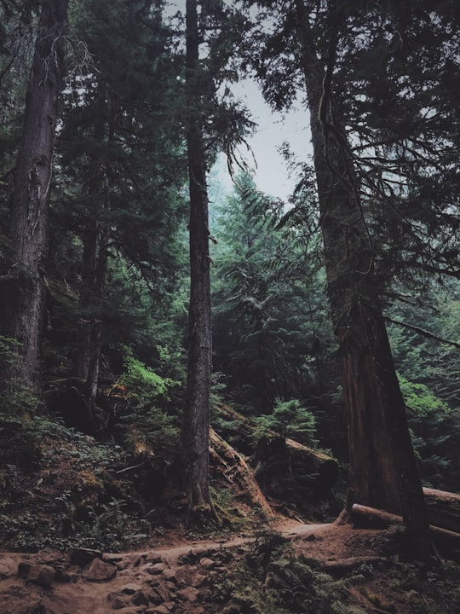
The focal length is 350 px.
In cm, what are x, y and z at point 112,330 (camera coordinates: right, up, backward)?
(-314, -63, -945)

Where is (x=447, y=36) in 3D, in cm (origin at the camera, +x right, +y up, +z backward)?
(203, 252, -328)

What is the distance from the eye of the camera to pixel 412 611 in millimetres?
3838

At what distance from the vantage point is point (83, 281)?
37.4ft

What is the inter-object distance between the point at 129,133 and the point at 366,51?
10.4 metres

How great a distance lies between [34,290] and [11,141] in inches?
190

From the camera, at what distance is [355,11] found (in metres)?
3.30

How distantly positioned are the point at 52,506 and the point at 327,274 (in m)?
5.30

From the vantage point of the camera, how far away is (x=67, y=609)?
2.89m

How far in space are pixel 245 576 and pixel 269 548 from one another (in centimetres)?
71

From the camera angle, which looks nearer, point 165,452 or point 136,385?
point 165,452

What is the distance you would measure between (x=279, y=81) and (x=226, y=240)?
15625mm

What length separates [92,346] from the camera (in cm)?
1055

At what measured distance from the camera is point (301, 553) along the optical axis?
466 cm

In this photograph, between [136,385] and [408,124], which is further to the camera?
[136,385]

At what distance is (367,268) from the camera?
15.1 ft

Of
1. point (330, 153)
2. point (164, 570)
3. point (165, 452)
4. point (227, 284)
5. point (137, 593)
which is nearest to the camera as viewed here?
point (137, 593)

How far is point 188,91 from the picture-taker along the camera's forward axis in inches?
359

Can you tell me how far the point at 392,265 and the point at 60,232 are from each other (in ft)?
33.1

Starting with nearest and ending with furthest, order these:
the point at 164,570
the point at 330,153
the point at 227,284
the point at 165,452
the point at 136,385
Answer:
1. the point at 164,570
2. the point at 330,153
3. the point at 165,452
4. the point at 136,385
5. the point at 227,284

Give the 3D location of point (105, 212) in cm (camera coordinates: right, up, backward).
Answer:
(-348, 263, -984)

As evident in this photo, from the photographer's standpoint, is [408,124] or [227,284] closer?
[408,124]

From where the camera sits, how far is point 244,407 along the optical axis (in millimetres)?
15195
